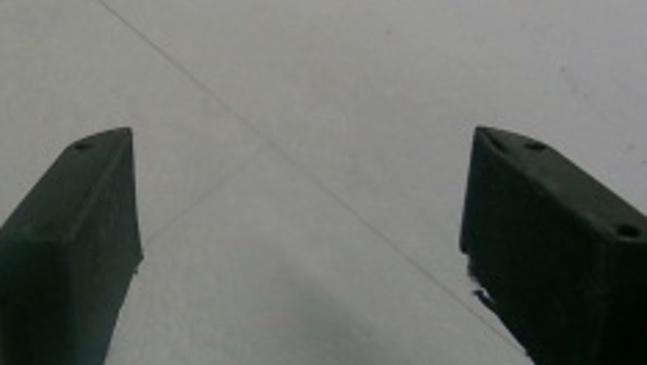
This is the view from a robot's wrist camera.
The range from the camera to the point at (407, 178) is 6.9 in.
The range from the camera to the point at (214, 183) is 6.6 in.
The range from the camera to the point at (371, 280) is 6.2 in.
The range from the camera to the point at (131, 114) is 7.0 in.
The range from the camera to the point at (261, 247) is 6.3 in.
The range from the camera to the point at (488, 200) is 3.8 in.
